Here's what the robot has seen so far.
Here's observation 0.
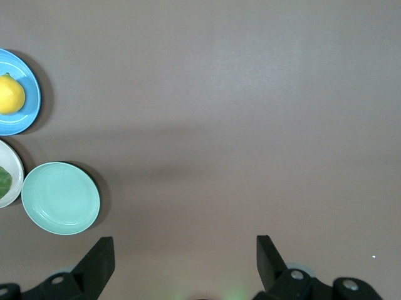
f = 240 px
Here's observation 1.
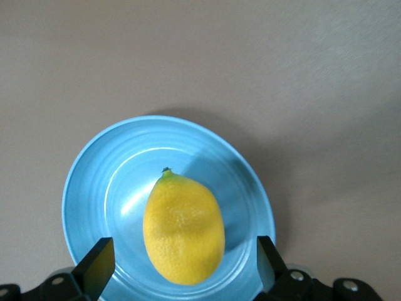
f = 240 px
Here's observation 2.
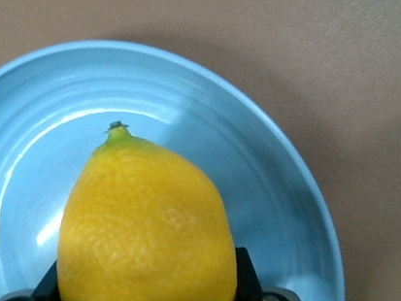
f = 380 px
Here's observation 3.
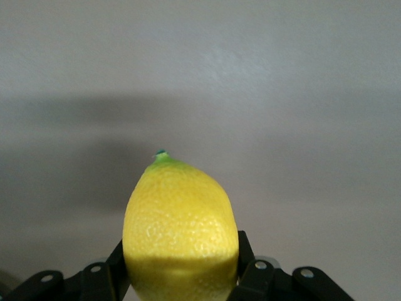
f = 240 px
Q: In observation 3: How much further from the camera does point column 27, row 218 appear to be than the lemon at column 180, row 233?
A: 17.6 cm
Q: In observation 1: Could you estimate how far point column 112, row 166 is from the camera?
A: 22.0 cm
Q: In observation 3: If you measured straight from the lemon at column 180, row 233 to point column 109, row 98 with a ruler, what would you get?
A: 19.8 cm
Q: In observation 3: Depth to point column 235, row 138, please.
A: 28.5 cm
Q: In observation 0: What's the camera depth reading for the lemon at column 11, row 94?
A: 51.9 cm
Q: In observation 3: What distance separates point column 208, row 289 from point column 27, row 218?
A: 27.3 cm
